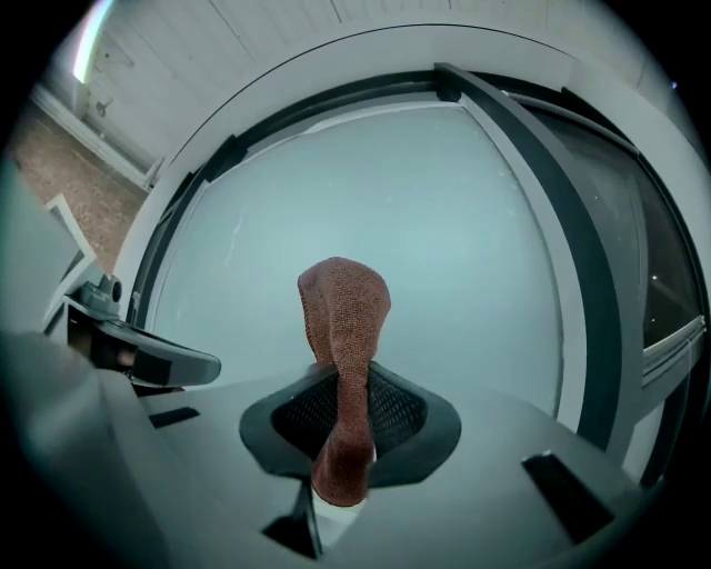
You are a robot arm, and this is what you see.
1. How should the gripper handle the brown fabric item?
It should pinch the fabric firmly and keep it clear of snags, as the material is soft and flexible.
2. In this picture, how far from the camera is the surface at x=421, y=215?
309 mm.
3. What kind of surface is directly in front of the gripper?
It is a smooth, pale blue-green panel set within a light and dark frame.
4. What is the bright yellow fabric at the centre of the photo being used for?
The fabric at the centre is brown rather than bright yellow, and it appears to be held by the gripper in front of the pale panel.
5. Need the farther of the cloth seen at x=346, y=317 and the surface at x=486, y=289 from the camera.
The surface at x=486, y=289.
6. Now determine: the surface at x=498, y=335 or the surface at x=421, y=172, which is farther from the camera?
The surface at x=421, y=172.
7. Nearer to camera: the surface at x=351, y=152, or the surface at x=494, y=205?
The surface at x=494, y=205.
